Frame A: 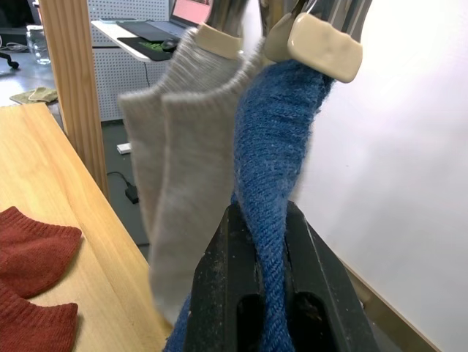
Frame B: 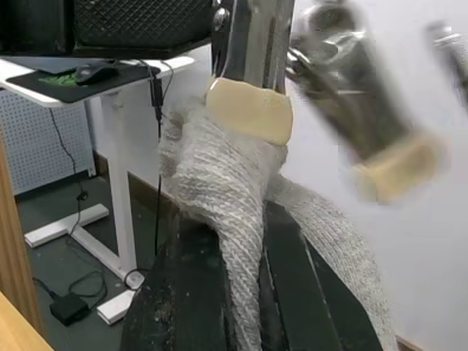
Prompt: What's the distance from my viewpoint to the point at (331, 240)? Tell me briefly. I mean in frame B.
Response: About 0.099 m from the camera.

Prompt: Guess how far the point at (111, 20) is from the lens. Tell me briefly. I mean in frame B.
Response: About 0.109 m.

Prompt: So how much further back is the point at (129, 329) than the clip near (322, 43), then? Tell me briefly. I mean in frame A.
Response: 0.108 m more distance.

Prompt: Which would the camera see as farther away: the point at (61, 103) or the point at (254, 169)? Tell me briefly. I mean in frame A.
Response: The point at (61, 103) lies farther out.

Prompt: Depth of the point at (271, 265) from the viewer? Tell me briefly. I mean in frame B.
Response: 0.069 m or so.

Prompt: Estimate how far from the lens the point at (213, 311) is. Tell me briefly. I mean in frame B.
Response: 0.062 m, roughly.

